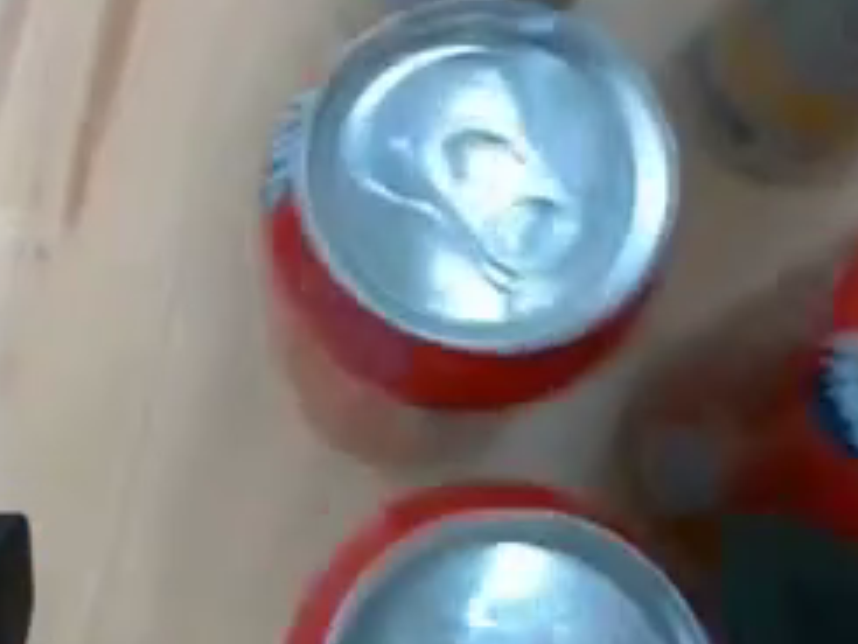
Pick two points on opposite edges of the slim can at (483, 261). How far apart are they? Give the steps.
Physical size ≈ 6.0 cm
Edge pixels: (369, 33), (549, 393)
Size in pixels = √((549 - 369)² + (393 - 33)²) = 402 px
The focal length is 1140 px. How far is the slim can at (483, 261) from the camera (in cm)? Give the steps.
Distance = focal length · physical size / size in pixels = 1140 · 6.0 / 402 = 17.0 cm
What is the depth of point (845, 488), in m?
0.176
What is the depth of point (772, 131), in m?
0.264
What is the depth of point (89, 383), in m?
0.430
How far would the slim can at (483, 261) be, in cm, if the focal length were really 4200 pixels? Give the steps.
Distance = focal length · physical size / size in pixels = 4200 · 6.0 / 402 = 62.7 cm
